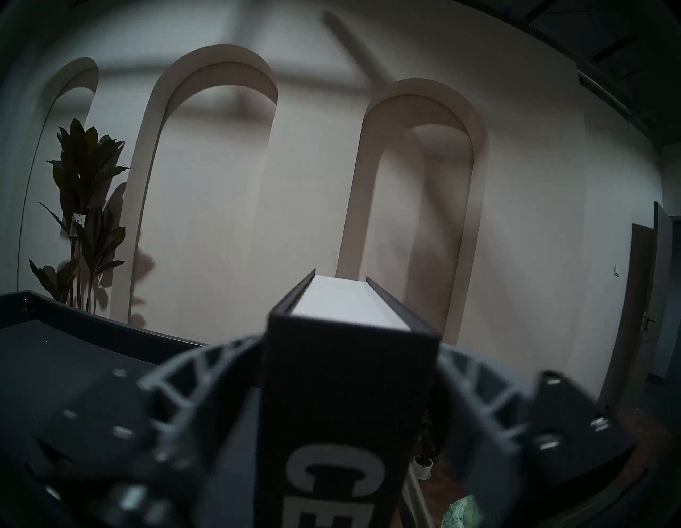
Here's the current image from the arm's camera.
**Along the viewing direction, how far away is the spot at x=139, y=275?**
Approx. 5.1 ft

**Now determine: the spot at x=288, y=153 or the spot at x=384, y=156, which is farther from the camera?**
The spot at x=384, y=156

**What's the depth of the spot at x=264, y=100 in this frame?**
Approx. 5.1 ft

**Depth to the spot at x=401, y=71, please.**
Approx. 4.6 ft

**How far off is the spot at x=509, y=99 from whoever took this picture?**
Approx. 4.8 ft

